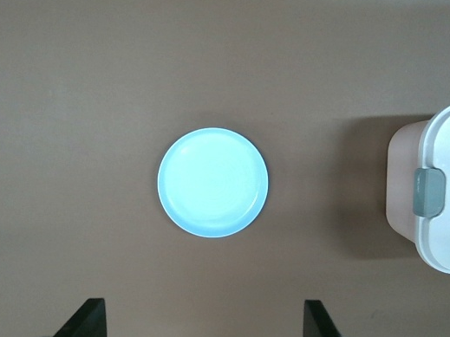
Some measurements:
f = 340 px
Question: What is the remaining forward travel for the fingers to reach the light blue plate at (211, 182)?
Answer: Looks like 41.3 cm.

